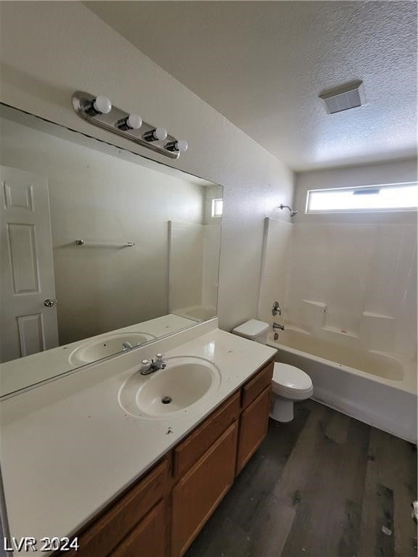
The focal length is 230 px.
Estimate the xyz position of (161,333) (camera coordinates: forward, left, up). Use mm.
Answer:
(1493, 314, -367)

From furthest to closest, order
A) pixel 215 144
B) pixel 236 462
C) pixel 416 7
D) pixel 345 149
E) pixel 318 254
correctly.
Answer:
pixel 318 254, pixel 345 149, pixel 215 144, pixel 236 462, pixel 416 7

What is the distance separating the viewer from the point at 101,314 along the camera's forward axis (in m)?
1.23

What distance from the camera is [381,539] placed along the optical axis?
4.09ft

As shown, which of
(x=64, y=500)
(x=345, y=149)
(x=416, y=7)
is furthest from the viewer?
(x=345, y=149)

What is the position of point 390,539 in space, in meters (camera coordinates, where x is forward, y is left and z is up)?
(1.25, -1.00, -1.44)

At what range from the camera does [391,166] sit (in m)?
2.35

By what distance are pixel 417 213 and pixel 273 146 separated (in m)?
1.60

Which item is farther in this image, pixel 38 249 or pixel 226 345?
pixel 226 345

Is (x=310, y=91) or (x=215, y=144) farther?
(x=215, y=144)

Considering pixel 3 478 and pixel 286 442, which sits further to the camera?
pixel 286 442

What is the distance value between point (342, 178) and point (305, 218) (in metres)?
0.58

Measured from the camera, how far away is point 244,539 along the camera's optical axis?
1.22 metres

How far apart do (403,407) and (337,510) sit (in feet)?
3.42

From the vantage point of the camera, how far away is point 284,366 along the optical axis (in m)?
2.15

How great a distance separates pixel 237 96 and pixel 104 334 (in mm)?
1656

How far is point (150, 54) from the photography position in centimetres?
113

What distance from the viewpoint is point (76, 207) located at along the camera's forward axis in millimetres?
1073

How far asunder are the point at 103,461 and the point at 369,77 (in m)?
2.12

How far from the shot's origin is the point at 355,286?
2621 mm

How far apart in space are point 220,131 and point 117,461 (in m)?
1.96

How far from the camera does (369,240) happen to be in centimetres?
252

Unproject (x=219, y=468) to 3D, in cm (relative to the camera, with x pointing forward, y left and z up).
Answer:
(117, -5, -98)
